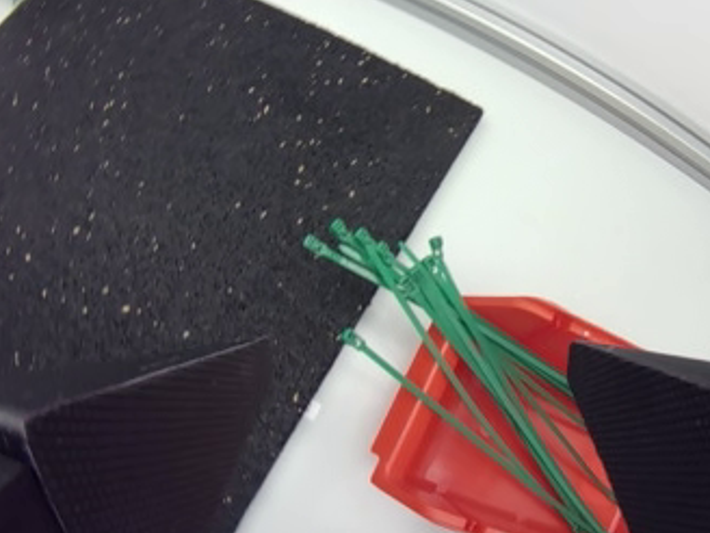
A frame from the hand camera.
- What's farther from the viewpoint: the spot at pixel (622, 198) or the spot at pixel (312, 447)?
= spot at pixel (622, 198)
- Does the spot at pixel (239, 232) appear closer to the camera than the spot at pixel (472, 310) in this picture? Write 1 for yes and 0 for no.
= 0
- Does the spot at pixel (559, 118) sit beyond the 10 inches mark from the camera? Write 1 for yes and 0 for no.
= 1
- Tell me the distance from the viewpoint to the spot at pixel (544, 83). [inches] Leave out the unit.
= 18.5
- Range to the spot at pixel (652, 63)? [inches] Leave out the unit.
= 16.1
